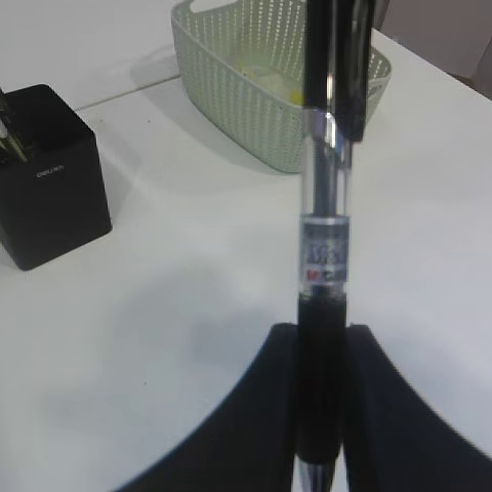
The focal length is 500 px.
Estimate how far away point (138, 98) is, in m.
0.54
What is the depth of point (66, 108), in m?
0.36
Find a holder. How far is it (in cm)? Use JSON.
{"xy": [45, 204], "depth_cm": 35.5}
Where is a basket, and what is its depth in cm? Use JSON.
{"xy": [220, 41], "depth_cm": 56.9}
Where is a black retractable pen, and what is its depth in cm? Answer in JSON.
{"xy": [338, 25], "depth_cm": 9.9}
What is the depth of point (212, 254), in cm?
42.5
